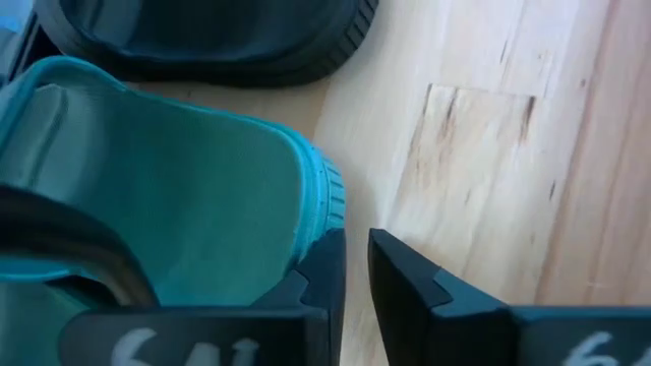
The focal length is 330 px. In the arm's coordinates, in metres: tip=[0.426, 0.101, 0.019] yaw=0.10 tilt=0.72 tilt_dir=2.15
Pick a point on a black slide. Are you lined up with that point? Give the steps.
Black slide: at (268, 44)
Going straight down, the gripper lands at: (378, 249)
Error right in the picture ≈ -0.038 m
Error up in the picture ≈ 0.086 m
Picture right, in the arm's axes = (cos(yaw), sin(yaw)) = (cos(0.10), sin(0.10)) = (0.995, 0.100)
Picture up, in the arm's axes = (-sin(yaw), cos(yaw)) = (-0.100, 0.995)
Move = error right × picture right + error up × picture up = -0.038 × (0.995, 0.100) + 0.086 × (-0.100, 0.995) = (-0.046, 0.082) m
Target = tip + move = (0.426, 0.101) + (-0.046, 0.082) = (0.380, 0.183) m
Length of the move = √((-0.046)² + 0.082²) = 0.094 m
Lined up (within 0.02 m)? 0.094 ≥ 0.02, so no
